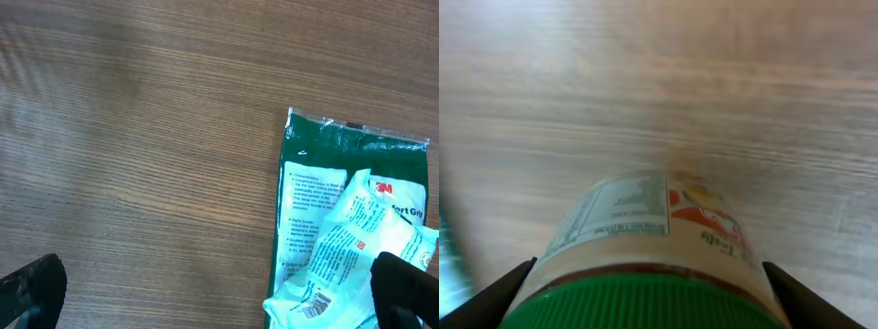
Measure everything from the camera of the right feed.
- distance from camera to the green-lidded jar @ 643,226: 0.074 m
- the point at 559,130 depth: 0.148 m
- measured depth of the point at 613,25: 0.124 m
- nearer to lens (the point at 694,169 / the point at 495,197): the point at 694,169
